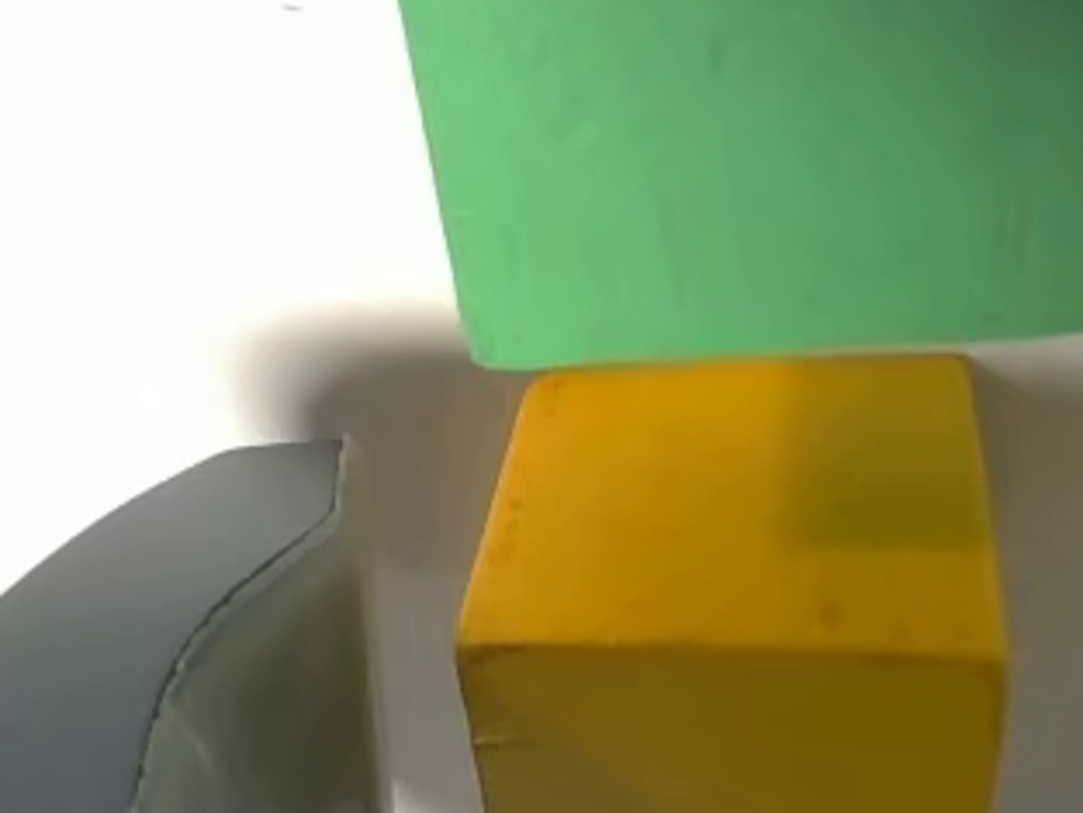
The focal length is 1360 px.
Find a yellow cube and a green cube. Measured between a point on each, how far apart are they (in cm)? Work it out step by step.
Yellow cube: at (731, 620), depth ≈ 9.9 cm
Green cube: at (794, 32), depth ≈ 7.0 cm
Difference across the image ≈ 3.2 cm
Depth difference = 9.9 - 7.0 = 2.9 cm
Distance = √(difference across the image² + depth difference²) = √(3.2² + 2.9²) = 4.3 cm
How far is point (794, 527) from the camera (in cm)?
10.5
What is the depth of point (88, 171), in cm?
13.3
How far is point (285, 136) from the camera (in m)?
0.125
